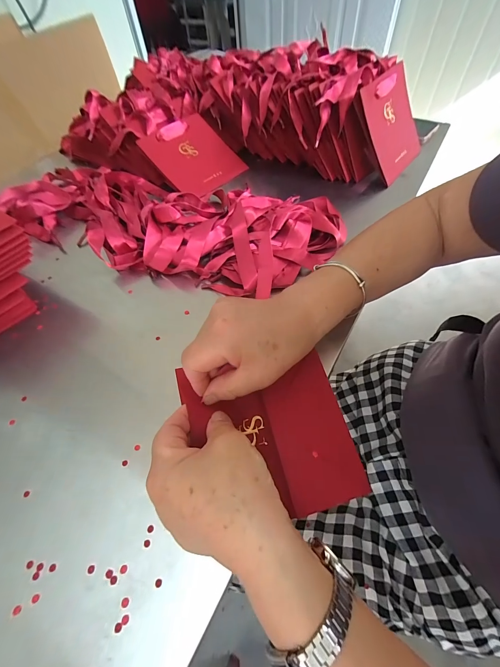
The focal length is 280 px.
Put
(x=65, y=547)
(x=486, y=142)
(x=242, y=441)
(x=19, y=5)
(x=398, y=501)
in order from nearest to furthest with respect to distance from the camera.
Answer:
1. (x=242, y=441)
2. (x=65, y=547)
3. (x=398, y=501)
4. (x=19, y=5)
5. (x=486, y=142)

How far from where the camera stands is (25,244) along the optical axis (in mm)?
314

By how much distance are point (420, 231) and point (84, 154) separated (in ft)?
1.995

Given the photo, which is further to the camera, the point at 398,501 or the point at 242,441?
the point at 398,501

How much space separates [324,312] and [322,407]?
94 millimetres

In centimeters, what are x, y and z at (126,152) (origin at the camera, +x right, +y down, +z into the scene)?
(-21.7, -31.9, 49.1)

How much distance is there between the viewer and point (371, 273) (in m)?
0.254

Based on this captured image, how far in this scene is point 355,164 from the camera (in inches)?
17.96

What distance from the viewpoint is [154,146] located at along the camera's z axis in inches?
18.69

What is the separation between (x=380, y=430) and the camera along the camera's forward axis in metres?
0.392

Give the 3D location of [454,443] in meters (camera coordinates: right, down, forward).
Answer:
(0.210, 0.112, 0.286)

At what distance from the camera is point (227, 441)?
0.586 feet

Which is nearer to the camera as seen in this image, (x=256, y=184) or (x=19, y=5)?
(x=256, y=184)

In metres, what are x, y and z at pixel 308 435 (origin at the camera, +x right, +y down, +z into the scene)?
(0.053, 0.091, 0.249)

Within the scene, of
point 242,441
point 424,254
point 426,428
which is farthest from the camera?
point 426,428

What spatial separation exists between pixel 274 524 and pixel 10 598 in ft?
0.690

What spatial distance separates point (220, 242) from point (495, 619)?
0.516 meters

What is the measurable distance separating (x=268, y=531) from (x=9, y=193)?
0.556m

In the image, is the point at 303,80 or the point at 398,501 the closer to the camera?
the point at 398,501

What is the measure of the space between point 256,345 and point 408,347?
1.136ft

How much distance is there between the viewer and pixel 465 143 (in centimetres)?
154.3

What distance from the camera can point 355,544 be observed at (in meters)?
0.348

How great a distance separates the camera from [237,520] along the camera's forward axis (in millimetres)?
147
